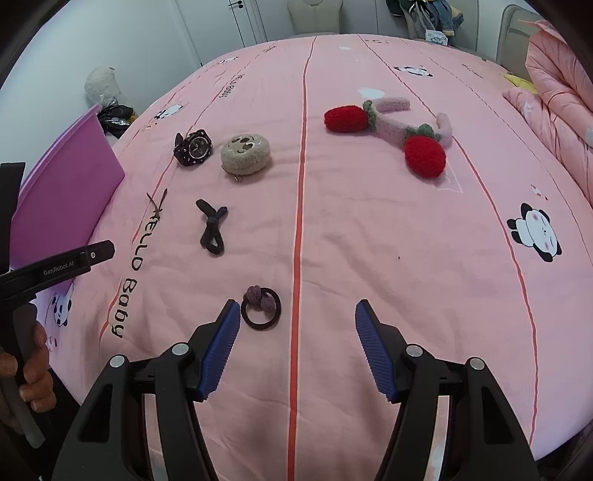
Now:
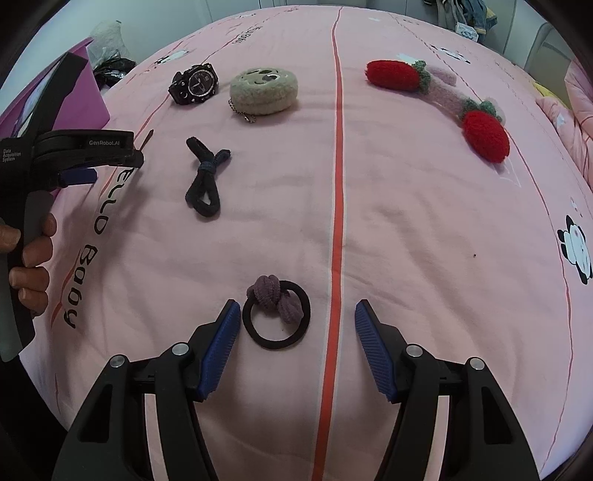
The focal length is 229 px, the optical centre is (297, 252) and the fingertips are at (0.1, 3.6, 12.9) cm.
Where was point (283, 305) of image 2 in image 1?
[263, 302]
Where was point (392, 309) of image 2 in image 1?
[335, 299]
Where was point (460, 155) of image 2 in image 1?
[398, 179]
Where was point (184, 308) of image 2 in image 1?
[204, 311]
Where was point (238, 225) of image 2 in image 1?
[236, 257]
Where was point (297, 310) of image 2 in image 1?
[272, 304]
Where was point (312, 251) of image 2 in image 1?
[282, 268]
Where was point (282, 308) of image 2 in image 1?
[262, 304]
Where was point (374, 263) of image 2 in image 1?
[322, 272]
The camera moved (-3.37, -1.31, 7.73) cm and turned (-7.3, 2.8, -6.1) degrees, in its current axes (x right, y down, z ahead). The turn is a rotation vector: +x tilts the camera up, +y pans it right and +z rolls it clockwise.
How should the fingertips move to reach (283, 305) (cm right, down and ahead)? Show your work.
In image 1: (263, 302)
Lens distortion: small
Corrected for the turn = (263, 302) rotated by (7.3, -2.8, 6.1) degrees = (249, 268)
Parallax in y = 268 - 305 = -37 px
Pixels from centre = 268 - 252 = 16 px
Depth = (focal length × move down - pixels from centre × move ahead) / parallax = (229 × (-1.31) - 16 × 7.73) / (-37) = (-299.99 - 123.68) / (-37) = -423.67 / (-37) = 11.5 cm
Right of the camera = (x - centre x) × depth / focal length = (283 - 297) × 11.5 / 229 = -0.7 cm
Down from the camera = (y - centre y) × depth / focal length = (305 - 252) × 11.5 / 229 = 2.7 cm
From the fingertips = (right, down, depth) - fingertips = (-0.7, 2.7, 11.5) - (0.1, 3.6, 12.9) = (-0.8, -0.9, -1.4) cm
If I closed now, would that point be between the fingertips? maybe
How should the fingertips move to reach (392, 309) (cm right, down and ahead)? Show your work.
In image 1: (335, 299)
Lens distortion: too large to triangulate
Depth by eye ≈ 11.6 cm
Right of the camera ≈ 5.2 cm
Down from the camera ≈ 3.2 cm
From the fingertips = (right, down, depth) - fingertips = (5.2, 3.2, 11.6) - (0.1, 3.6, 12.9) = (5.1, -0.4, -1.3) cm
If I closed now, would that point be between the fingertips? no
